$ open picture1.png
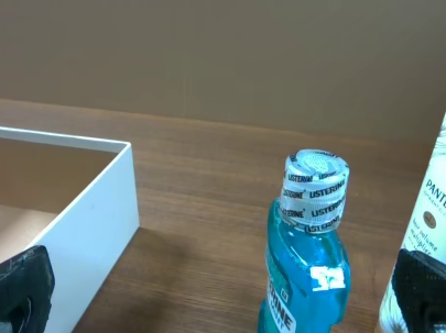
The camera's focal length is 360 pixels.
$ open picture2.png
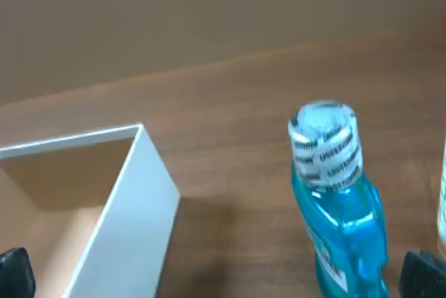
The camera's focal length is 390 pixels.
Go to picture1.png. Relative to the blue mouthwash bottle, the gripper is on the left.
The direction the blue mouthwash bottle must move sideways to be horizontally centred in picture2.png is left.
